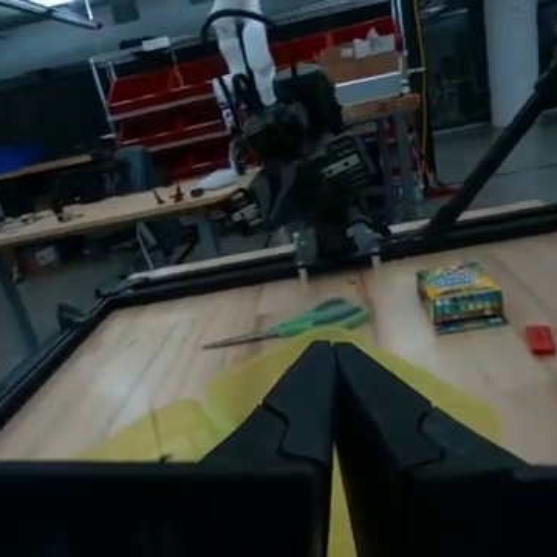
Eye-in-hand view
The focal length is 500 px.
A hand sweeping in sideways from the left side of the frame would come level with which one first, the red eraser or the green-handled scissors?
The green-handled scissors

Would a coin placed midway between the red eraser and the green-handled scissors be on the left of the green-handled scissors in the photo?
No

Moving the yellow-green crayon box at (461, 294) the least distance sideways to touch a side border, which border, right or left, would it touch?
Right

